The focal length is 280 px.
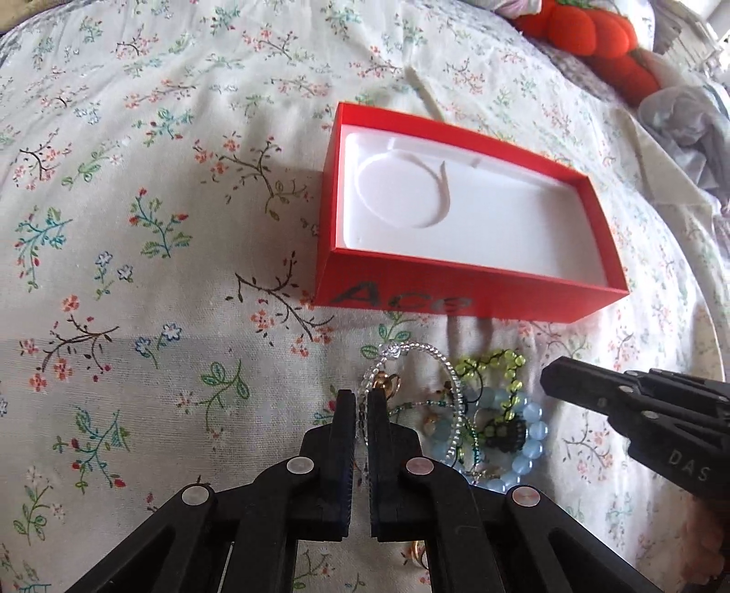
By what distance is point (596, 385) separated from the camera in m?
0.13

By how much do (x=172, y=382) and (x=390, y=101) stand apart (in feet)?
0.86

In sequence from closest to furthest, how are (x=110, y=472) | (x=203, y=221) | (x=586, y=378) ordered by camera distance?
(x=110, y=472), (x=586, y=378), (x=203, y=221)

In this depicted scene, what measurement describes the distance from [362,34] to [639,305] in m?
0.40

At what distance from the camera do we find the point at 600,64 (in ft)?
1.65

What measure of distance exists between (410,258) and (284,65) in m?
0.26

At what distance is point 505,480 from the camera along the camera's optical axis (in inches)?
6.29

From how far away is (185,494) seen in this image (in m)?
0.06

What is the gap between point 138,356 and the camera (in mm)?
126

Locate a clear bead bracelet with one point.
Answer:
(420, 353)

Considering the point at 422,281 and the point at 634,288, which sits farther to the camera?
the point at 634,288

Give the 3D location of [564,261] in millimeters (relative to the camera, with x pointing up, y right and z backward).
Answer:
(28, 120, -179)

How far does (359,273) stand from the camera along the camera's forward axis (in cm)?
13.7

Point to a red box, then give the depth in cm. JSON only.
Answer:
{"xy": [461, 300], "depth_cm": 16.7}

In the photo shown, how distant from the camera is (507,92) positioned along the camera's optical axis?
1.113 ft

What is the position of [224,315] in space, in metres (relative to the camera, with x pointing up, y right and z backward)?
(-0.004, -0.065, -0.147)

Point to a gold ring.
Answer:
(418, 553)

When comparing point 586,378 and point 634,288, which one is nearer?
point 586,378

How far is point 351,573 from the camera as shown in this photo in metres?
0.12

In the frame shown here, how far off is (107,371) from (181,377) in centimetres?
3.8
